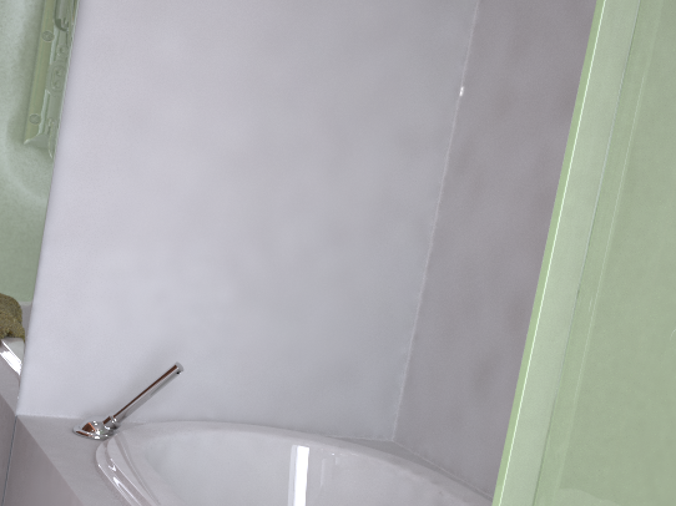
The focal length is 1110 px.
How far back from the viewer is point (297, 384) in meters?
2.91

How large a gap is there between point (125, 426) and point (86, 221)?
51cm

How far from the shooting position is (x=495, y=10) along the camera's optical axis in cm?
293

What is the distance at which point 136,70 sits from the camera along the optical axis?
2609 millimetres

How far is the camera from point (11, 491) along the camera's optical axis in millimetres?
2516

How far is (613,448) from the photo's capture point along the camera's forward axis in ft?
3.02

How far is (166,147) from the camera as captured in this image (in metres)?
2.67

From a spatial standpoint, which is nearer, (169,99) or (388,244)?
(169,99)

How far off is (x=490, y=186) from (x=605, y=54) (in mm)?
1866

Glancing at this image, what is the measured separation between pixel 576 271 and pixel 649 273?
88mm

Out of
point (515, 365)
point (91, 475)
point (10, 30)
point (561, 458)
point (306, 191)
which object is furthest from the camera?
point (306, 191)

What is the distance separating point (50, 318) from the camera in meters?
2.59

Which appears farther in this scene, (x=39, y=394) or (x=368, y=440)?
(x=368, y=440)

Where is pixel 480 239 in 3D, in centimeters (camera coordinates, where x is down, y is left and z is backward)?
(-3, -36, -284)

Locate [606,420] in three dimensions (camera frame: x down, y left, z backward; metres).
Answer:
(0.14, -0.23, -0.93)

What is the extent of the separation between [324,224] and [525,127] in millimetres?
564

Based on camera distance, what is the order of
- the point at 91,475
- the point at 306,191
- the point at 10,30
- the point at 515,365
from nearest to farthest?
the point at 91,475
the point at 10,30
the point at 515,365
the point at 306,191

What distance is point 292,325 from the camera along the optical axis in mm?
2880

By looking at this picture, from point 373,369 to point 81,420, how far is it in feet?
2.66

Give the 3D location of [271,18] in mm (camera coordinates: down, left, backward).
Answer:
(-575, 164, -2745)

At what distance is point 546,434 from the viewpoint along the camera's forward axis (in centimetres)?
100

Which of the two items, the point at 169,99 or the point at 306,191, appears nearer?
the point at 169,99

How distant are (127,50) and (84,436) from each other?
0.90 meters
